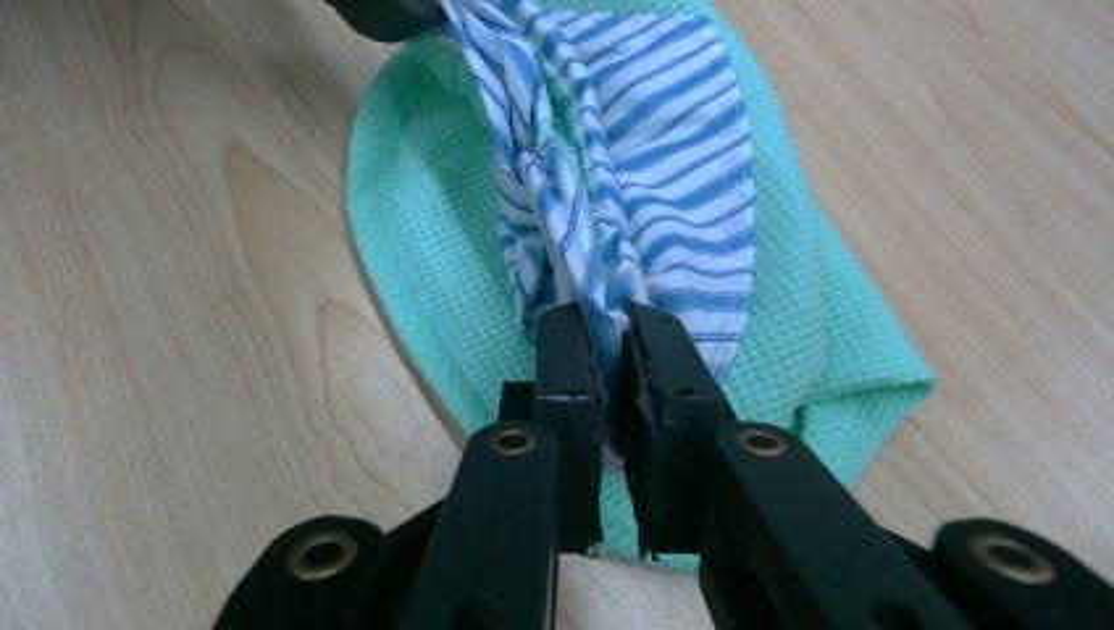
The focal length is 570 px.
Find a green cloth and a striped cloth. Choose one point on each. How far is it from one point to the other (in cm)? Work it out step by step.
Green cloth: at (828, 379), depth ≈ 14.4 cm
Striped cloth: at (608, 90), depth ≈ 14.3 cm
Difference across the image ≈ 9.2 cm
Depth difference = 14.4 − 14.3 = 0.1 cm
Total distance = √(difference across the image² + depth difference²) = √(9.2² + 0.1²) = 9.2 cm
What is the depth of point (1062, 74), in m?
0.230
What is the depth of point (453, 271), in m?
0.149
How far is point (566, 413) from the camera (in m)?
0.077
